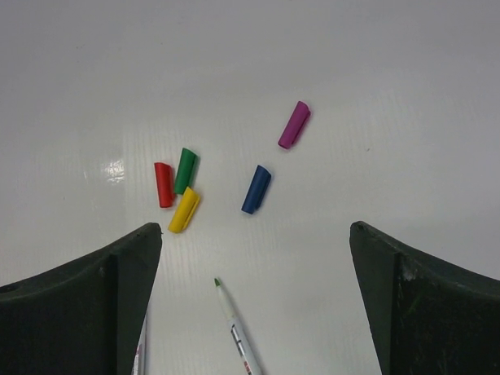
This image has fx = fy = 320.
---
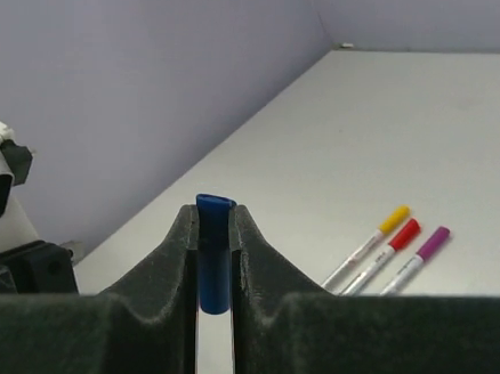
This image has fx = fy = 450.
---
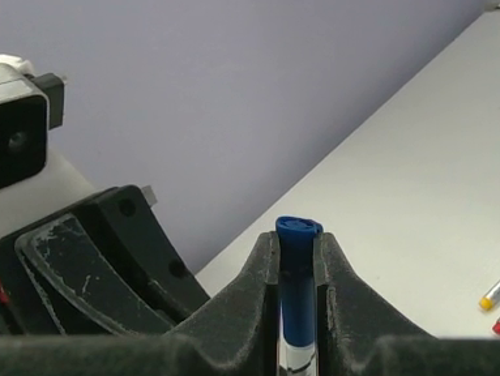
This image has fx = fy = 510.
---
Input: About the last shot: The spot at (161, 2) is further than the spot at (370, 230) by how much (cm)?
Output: I'd say 12.0 cm.
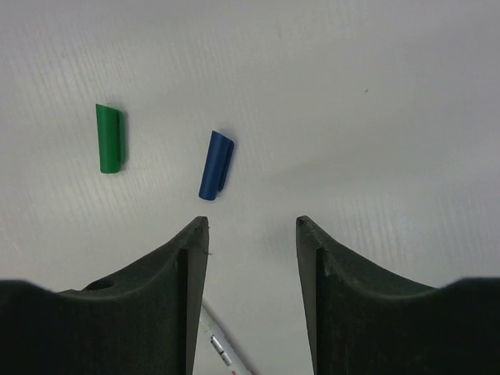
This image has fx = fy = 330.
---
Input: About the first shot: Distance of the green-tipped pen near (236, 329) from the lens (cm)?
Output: Looks like 25.8 cm.
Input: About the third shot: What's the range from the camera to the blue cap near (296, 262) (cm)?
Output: It's 14.2 cm away.
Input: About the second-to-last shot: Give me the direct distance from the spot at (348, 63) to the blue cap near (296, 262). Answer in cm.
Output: I get 72.8 cm.
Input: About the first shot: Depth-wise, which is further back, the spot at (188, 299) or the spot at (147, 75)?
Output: Looks like the spot at (147, 75).
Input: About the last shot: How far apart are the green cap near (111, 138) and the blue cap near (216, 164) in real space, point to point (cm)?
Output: I get 6.6 cm.
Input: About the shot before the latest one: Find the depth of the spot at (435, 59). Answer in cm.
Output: 81.2 cm, roughly.
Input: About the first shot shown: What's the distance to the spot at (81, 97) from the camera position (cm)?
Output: Roughly 33.5 cm.
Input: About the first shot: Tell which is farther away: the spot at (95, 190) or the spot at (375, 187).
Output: It's the spot at (95, 190).
